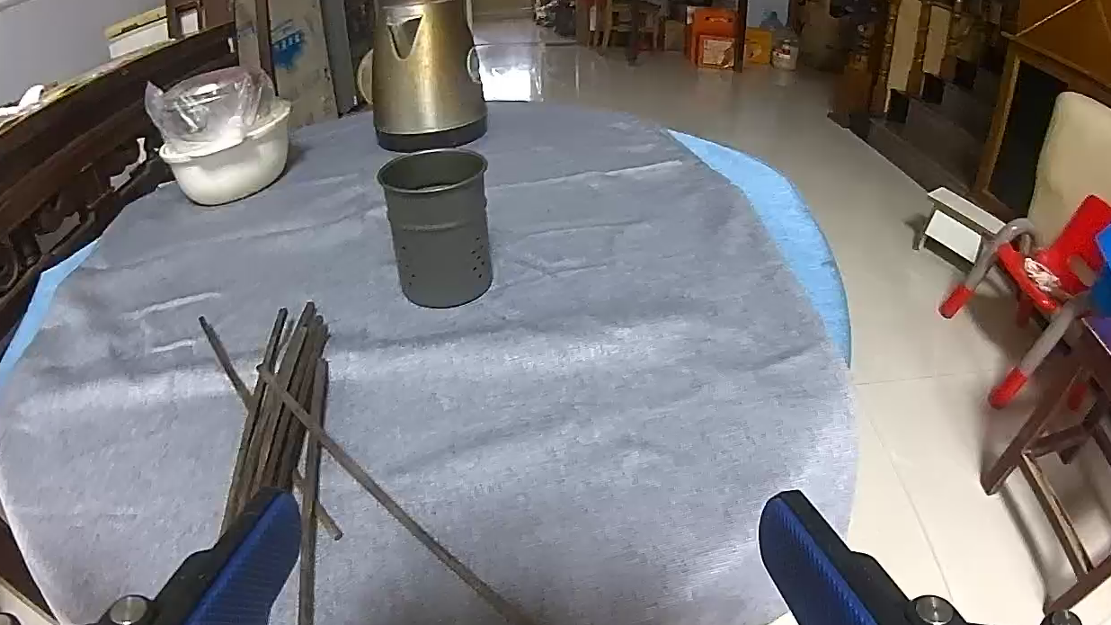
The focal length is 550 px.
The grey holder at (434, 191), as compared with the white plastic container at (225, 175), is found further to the right in the image.
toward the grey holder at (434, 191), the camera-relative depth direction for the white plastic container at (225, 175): closer
